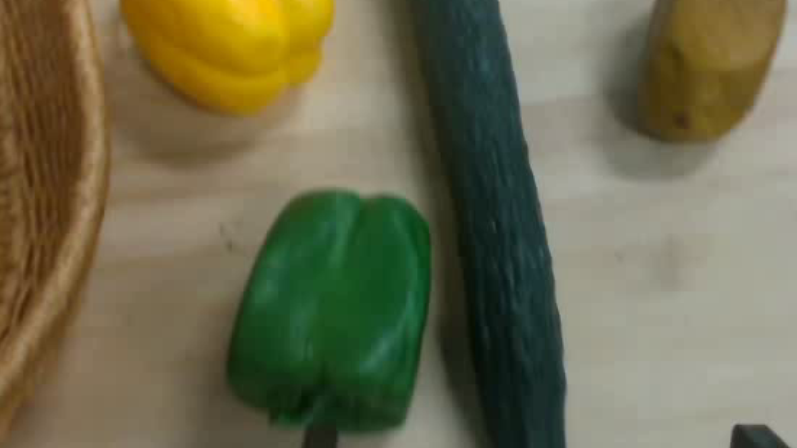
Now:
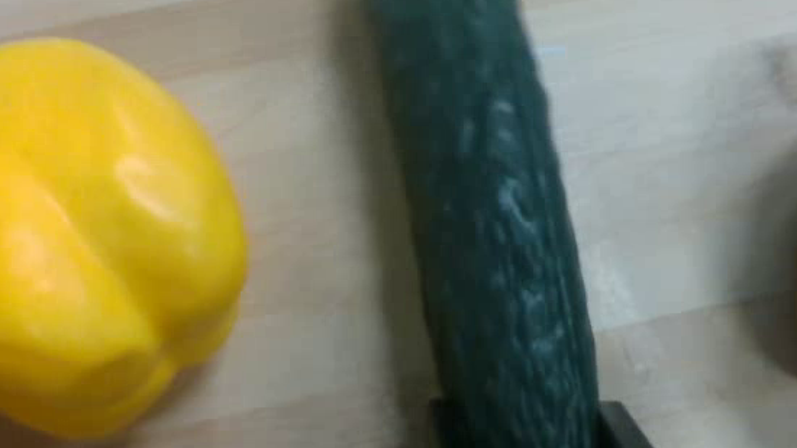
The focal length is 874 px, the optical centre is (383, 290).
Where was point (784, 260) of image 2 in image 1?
[635, 72]
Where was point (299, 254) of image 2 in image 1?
[353, 52]
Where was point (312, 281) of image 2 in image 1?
[360, 67]
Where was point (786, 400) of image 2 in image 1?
[630, 144]
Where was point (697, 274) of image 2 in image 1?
[584, 77]
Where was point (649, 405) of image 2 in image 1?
[551, 142]
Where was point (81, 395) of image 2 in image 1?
[248, 65]
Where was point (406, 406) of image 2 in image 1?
[411, 134]
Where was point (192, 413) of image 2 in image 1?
[288, 130]
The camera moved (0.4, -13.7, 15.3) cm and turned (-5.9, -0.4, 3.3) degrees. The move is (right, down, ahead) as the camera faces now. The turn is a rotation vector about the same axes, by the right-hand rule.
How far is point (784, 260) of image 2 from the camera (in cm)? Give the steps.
Match in image 1: (635, 72)
Lens distortion: small
Without the rotation = (635, 72) rotated by (5.9, 0.4, -3.3) degrees = (634, -42)
Disparity in y = -42 - 260 = -302 px
Pixels from centre = -42 - 290 = -332 px
Depth = (focal length * move down - pixels from centre * move ahead) / disparity = (874 * (-13.7) - (-332) * 15.3) / (-302) = (-11973.8 - (-5079.6)) / (-302) = -6894.2 / (-302) = 22.8 cm
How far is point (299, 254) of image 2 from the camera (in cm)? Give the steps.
Match in image 1: (353, 52)
Lens distortion: small
Without the rotation = (353, 52) rotated by (5.9, 0.4, -3.3) degrees = (341, -46)
Disparity in y = -46 - 254 = -300 px
Pixels from centre = -46 - 290 = -336 px
Depth = (focal length * move down - pixels from centre * move ahead) / disparity = (874 * (-13.7) - (-336) * 15.3) / (-300) = (-11973.8 - (-5140.8)) / (-300) = -6833 / (-300) = 22.8 cm
